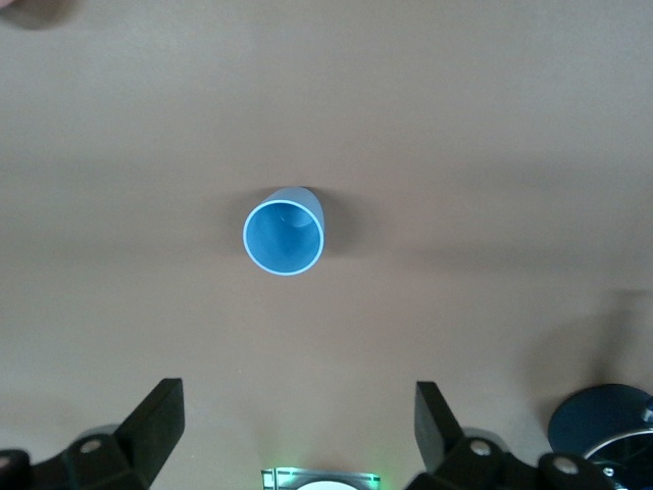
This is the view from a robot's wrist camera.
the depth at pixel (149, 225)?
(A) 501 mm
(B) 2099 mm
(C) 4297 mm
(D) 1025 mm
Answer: (A) 501 mm
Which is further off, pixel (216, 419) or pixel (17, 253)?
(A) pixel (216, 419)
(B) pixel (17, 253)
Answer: (A) pixel (216, 419)
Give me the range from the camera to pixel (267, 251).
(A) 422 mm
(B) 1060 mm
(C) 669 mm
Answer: (A) 422 mm
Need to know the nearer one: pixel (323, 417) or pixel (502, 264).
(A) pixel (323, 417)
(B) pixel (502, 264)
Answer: (B) pixel (502, 264)
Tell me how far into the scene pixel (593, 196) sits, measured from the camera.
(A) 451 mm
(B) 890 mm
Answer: (A) 451 mm
